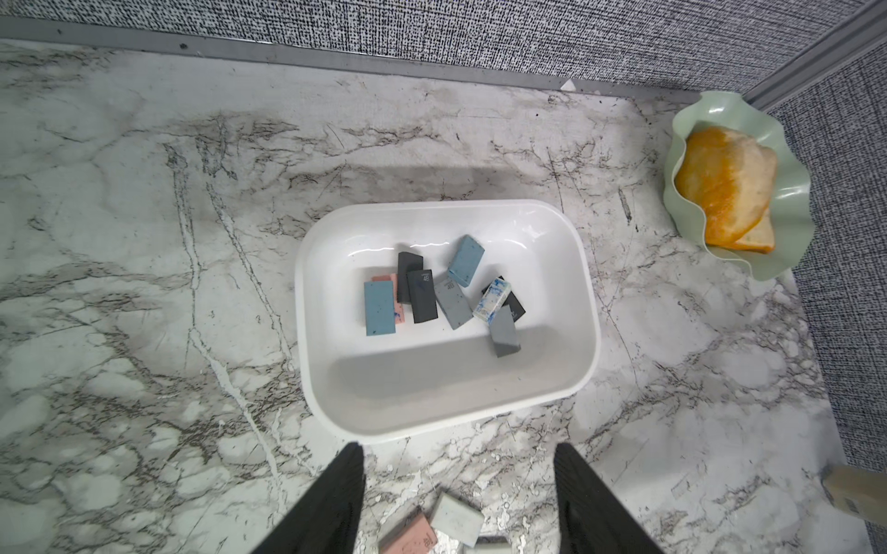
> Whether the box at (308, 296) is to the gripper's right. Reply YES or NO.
NO
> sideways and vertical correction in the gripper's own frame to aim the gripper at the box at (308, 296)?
It's 4.1 inches to the left and 0.8 inches down.
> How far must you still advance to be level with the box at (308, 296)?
5.2 inches from the fingertips.
